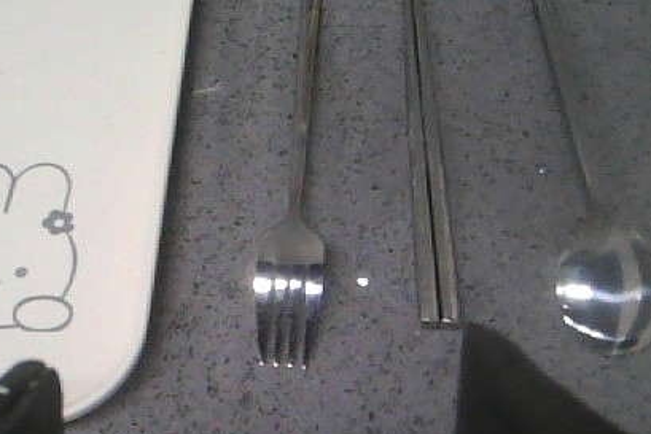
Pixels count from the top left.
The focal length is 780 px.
**Question:** To slide the spoon at column 610, row 282 until it touches the fork at column 288, row 285, which way, right or left, must the spoon at column 610, row 282 be pushed as seen in the image?
A. right
B. left
**Answer:** B. left

**Question:** Starting above the fork at column 288, row 285, does the gripper need to move right in the image to reach the spoon at column 610, row 282?
A. no
B. yes
**Answer:** B. yes

